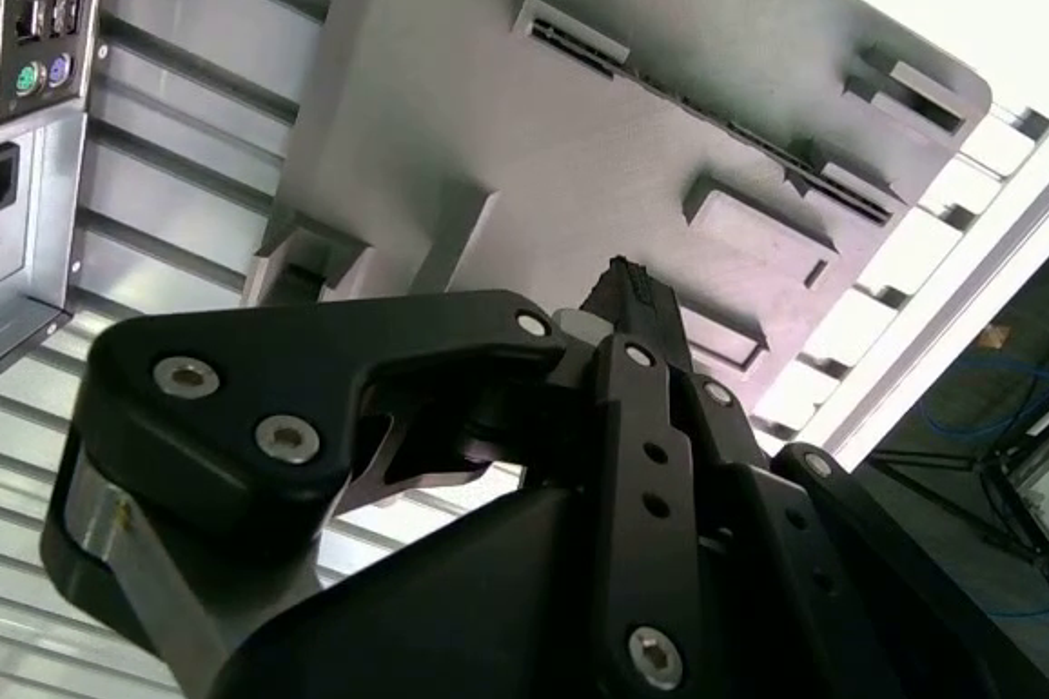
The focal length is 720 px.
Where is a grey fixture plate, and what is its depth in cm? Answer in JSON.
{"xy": [441, 113], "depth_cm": 25.6}
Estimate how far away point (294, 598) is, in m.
0.073
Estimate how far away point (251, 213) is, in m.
0.285
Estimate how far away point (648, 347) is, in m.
0.131
